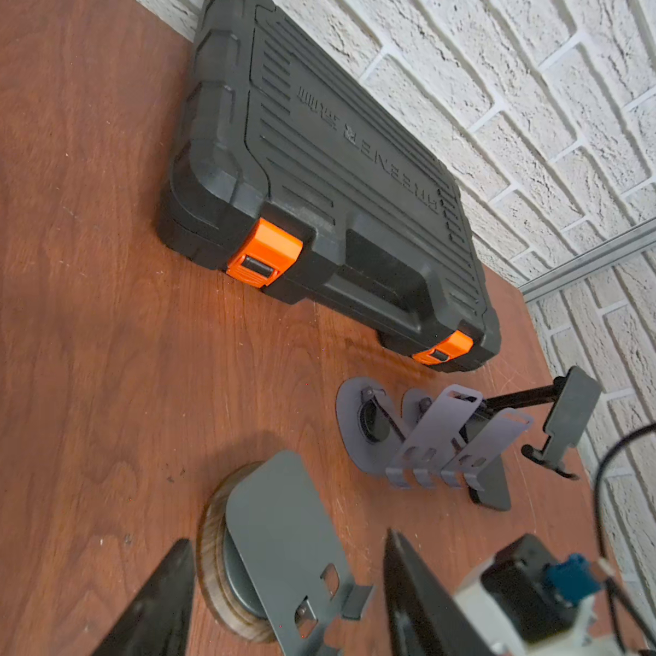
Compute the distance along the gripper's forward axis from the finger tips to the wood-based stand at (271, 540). 0.076 m
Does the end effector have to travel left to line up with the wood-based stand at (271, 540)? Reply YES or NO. YES
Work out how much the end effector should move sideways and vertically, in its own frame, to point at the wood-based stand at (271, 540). 0.012 m left, 0.102 m down
